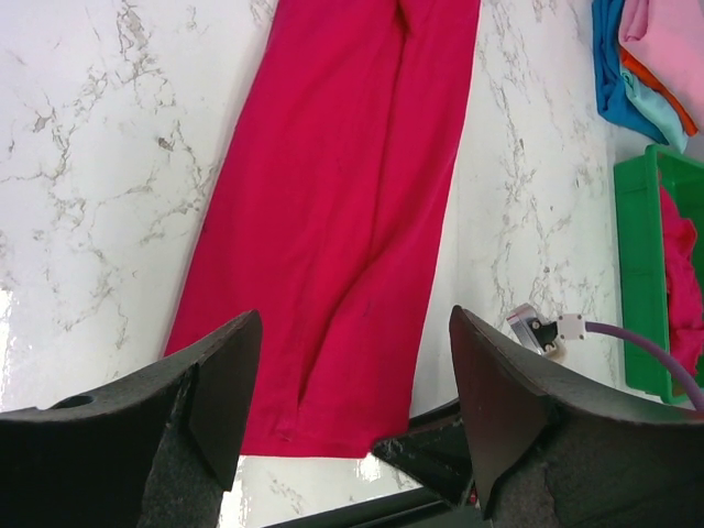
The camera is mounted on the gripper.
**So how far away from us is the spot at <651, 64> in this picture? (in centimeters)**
58.9

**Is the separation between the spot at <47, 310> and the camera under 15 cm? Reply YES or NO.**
NO

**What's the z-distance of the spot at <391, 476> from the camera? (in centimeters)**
39.5

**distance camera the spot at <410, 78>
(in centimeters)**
42.5

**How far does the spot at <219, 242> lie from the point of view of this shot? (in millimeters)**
316

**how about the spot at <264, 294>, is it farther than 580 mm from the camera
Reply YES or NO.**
NO

